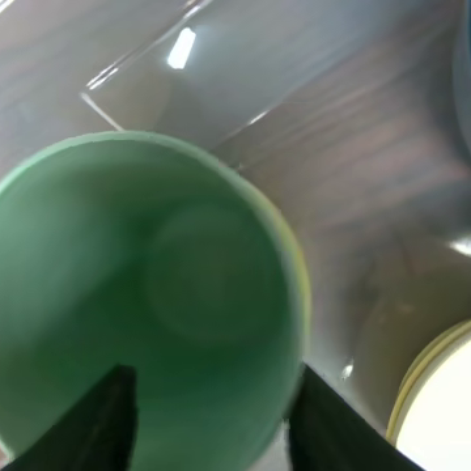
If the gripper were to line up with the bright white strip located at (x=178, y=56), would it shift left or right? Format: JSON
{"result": "left"}
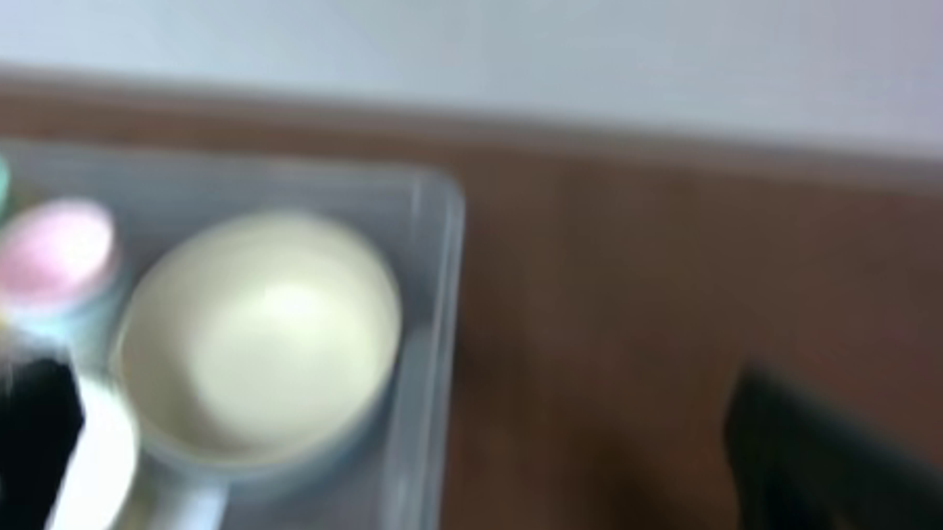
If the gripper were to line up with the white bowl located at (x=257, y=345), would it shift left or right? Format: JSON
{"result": "left"}
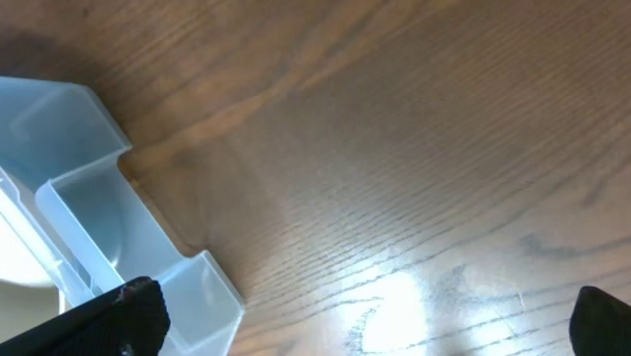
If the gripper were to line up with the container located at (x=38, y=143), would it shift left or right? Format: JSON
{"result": "left"}
